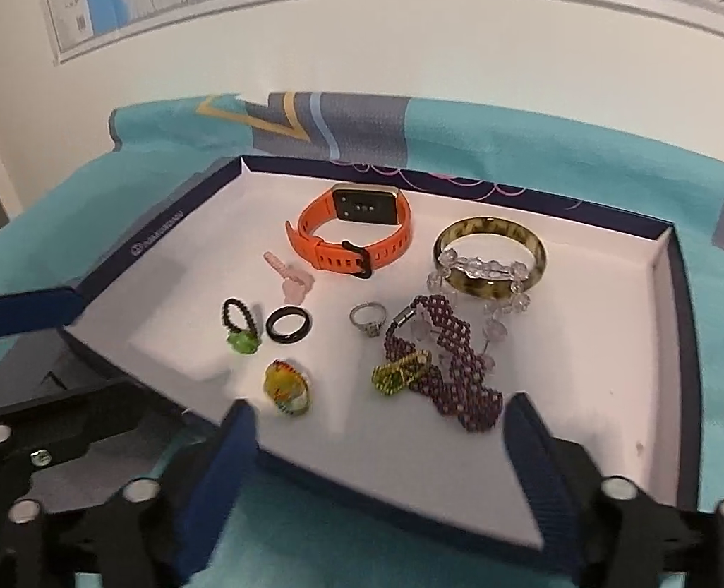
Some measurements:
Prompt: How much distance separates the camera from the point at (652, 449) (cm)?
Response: roughly 13.6 centimeters

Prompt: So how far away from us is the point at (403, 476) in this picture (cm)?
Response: roughly 14.8 centimeters

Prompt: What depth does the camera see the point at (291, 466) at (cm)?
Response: roughly 13.0 centimeters

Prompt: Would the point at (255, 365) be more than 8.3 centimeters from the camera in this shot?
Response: yep

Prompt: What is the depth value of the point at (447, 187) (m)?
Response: roughly 0.249 meters

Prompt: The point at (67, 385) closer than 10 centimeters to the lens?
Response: nope

